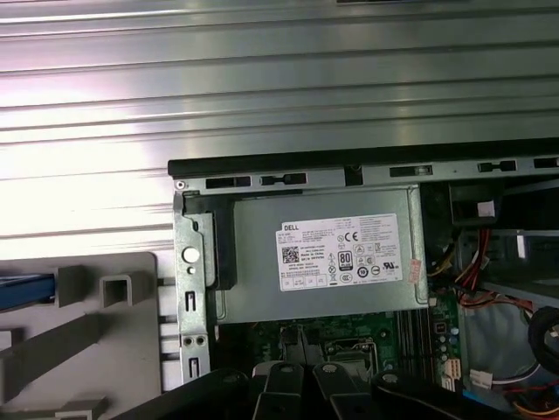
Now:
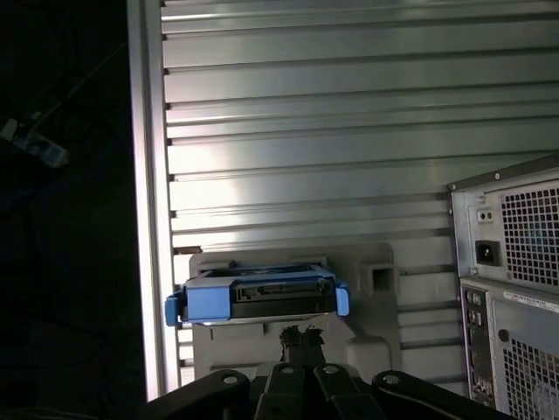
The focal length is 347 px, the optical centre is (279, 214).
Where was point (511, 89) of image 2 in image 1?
[289, 94]
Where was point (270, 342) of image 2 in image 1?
hidden
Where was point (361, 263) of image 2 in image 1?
[121, 273]
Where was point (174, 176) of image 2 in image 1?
out of view
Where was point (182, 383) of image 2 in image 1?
out of view
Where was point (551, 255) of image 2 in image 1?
hidden
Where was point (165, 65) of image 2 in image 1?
out of view
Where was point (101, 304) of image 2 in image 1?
hidden
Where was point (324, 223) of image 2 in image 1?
[90, 232]
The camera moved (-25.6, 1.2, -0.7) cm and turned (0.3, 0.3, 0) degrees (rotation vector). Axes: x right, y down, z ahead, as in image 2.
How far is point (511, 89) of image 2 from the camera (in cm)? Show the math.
In image 1: (289, 94)
Lens distortion: small
Corrected for the turn = (289, 94) rotated by (-0.3, -0.3, 0) degrees = (287, 96)
Shift in x = 287 − 511 = -224 px
Pixels from centre = 287 − 279 = 8 px
Depth = (focal length × move right − pixels from centre × move ahead) ÷ shift = (347 × (-25.6) − 8 × (-0.7)) ÷ (-224) = (-8883.2 − (-5.6)) ÷ (-224) = -8877.6 ÷ (-224) = 39.6 cm
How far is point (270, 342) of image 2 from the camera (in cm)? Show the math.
In image 1: hidden, so can't triangulate
Depth ≈ 35.8 cm
